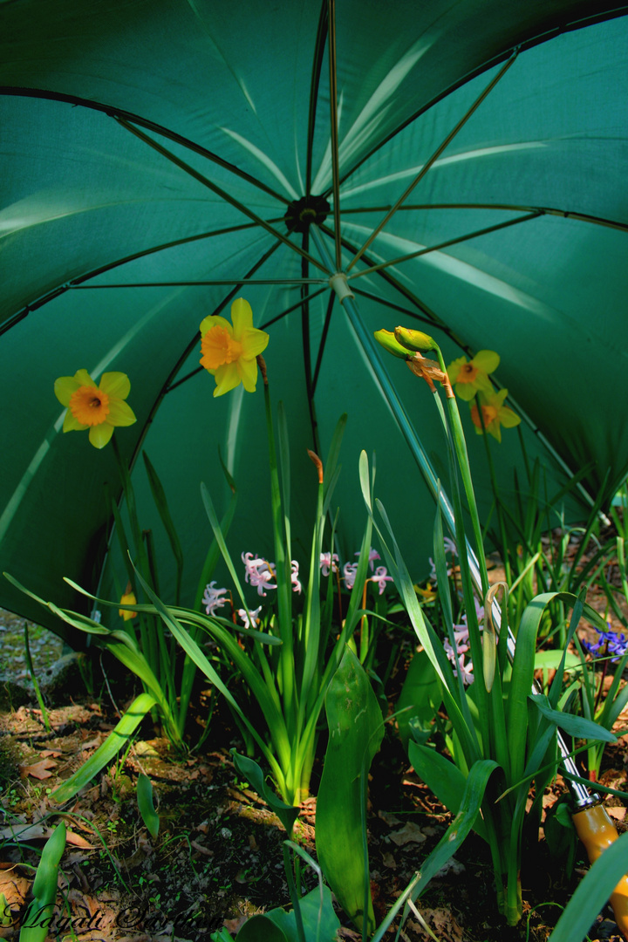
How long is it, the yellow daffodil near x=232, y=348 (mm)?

77mm

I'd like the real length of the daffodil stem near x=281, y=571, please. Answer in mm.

276mm

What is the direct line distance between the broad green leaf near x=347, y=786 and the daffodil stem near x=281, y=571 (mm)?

164mm

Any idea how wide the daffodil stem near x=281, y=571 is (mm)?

9mm

